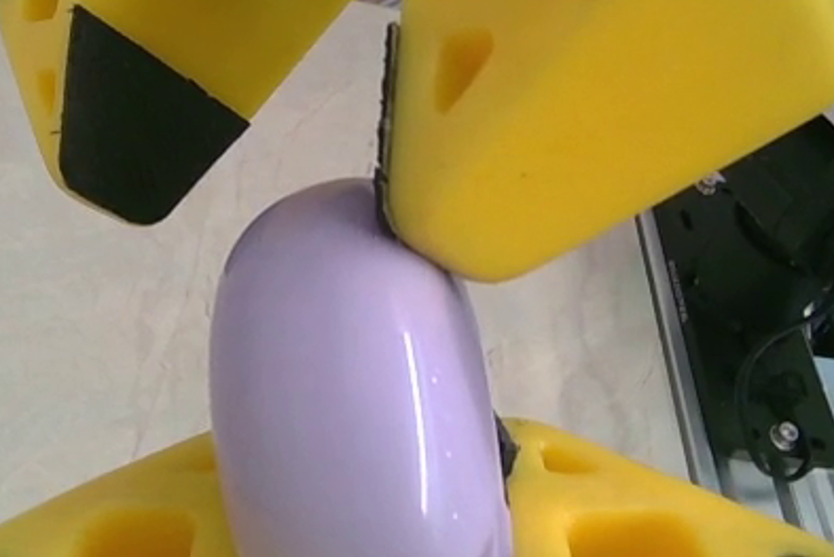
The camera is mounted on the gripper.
What left/right and up/down correction puts the lilac earbud dead ahead of the jaws (cm)?
=> 0.3 cm left; 3.3 cm up
What's the z-distance of the lilac earbud from the camera (cm)?
=> 5.8 cm
